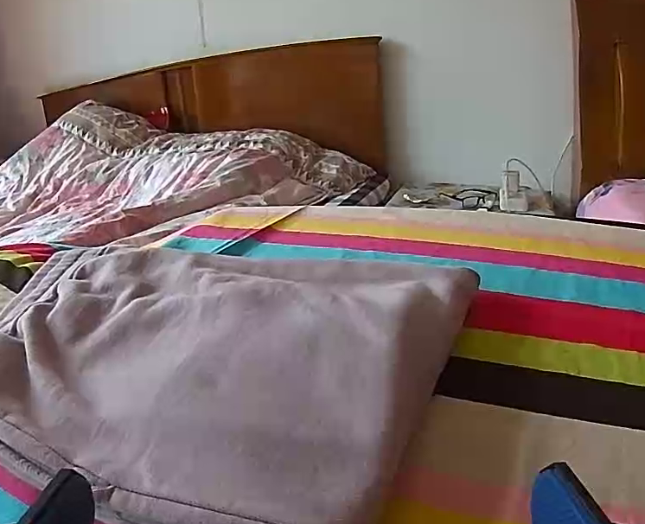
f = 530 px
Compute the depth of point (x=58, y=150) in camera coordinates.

The camera is 173.0 cm from point (x=58, y=150).

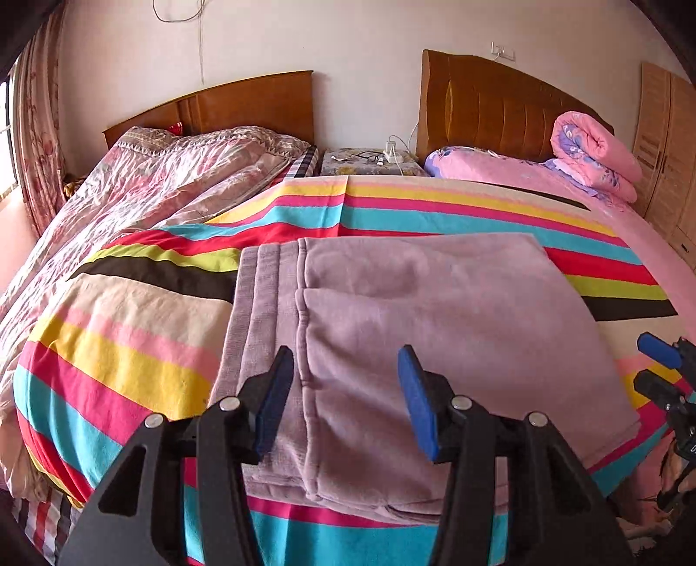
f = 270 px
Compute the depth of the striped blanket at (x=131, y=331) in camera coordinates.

The camera is 20.6 cm from the striped blanket at (x=131, y=331).

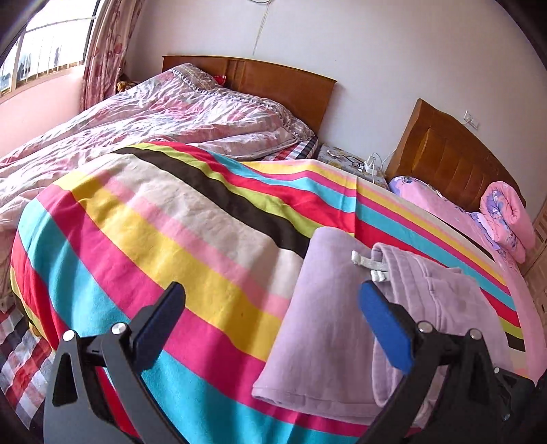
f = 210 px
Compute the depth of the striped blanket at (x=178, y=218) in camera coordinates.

The camera is 22.2 cm from the striped blanket at (x=178, y=218).

